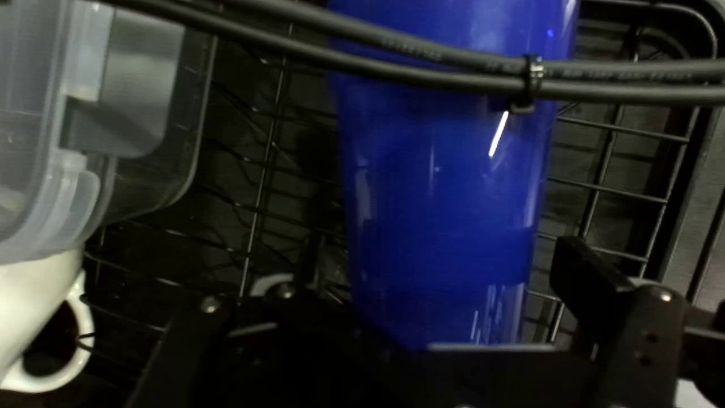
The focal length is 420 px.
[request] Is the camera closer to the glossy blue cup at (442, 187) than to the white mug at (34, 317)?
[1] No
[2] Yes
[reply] 2
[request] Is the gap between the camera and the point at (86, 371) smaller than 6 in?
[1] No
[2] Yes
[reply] 1
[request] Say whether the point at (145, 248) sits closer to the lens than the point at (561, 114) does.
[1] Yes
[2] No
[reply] 2
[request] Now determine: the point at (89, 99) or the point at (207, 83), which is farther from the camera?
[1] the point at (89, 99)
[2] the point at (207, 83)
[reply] 2
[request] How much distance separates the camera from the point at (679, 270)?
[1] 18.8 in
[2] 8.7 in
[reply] 2
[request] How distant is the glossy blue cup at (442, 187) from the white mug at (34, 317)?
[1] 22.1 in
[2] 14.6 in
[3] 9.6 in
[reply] 3
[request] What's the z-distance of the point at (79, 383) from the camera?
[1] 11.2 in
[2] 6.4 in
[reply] 1
